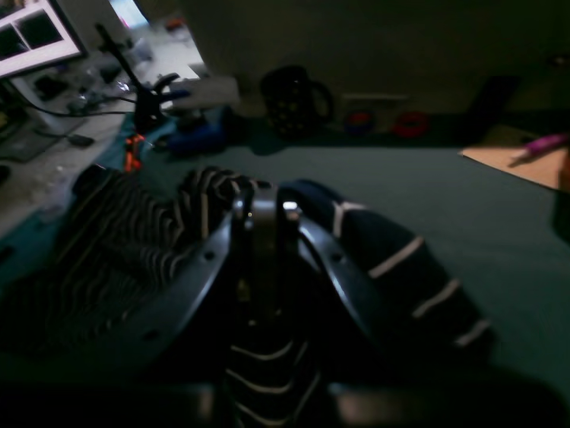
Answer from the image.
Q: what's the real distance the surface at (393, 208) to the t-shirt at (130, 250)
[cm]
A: 35.9 cm.
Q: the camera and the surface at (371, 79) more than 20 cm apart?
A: Yes.
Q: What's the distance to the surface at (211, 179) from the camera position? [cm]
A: 44.2 cm.
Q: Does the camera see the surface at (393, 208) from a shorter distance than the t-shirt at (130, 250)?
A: Yes.
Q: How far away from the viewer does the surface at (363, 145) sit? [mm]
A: 481 mm.
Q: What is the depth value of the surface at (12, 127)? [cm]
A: 100.5 cm.
